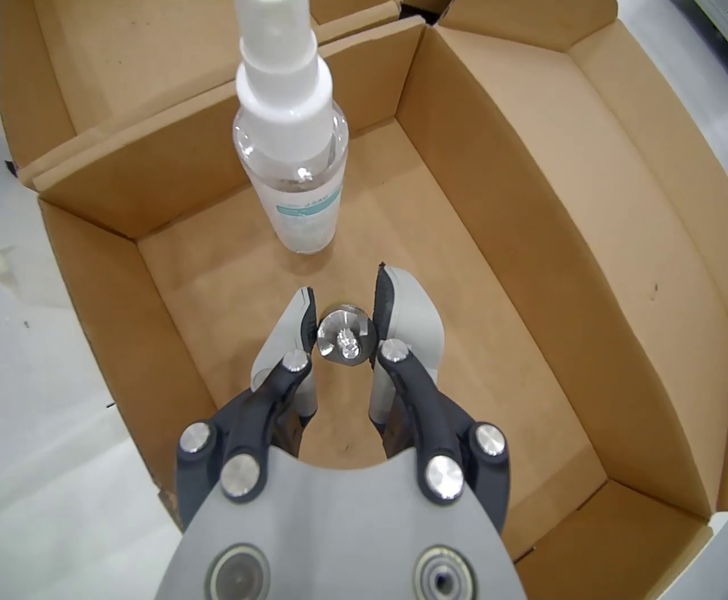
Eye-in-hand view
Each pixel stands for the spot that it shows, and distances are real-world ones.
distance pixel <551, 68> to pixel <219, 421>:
30.5 cm
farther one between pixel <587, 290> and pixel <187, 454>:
pixel <587, 290>
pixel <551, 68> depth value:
19.1 cm
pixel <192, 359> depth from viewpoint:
16.5 cm
